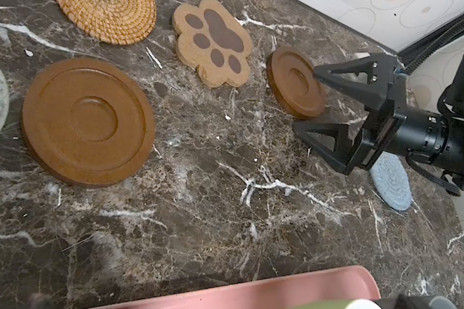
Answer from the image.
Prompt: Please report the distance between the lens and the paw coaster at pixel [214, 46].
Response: 41.7cm

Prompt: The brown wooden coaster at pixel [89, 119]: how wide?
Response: 10.7cm

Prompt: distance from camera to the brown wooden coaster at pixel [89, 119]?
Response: 29.1cm

